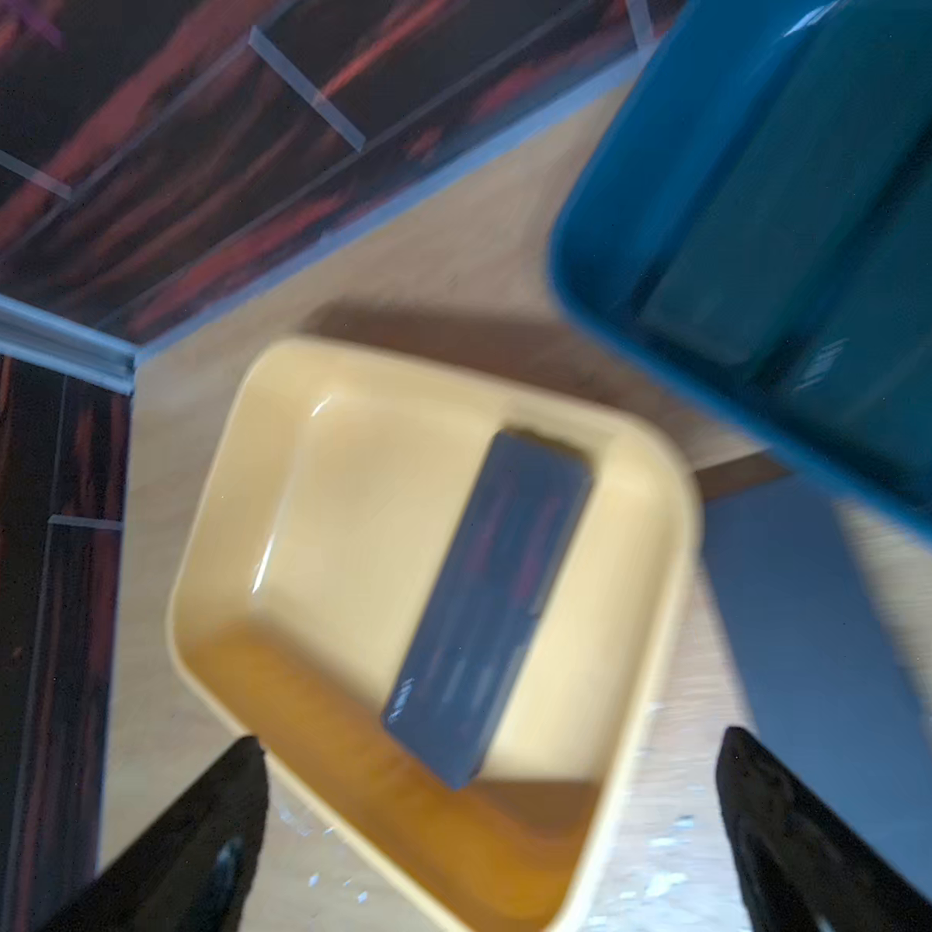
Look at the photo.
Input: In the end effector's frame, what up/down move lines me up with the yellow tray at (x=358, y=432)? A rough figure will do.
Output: 0.08 m down
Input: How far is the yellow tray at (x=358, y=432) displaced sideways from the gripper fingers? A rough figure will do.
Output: 0.11 m left
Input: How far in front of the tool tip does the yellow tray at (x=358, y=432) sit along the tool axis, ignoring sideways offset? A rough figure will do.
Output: approximately 0.33 m
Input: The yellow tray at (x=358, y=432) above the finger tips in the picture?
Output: yes
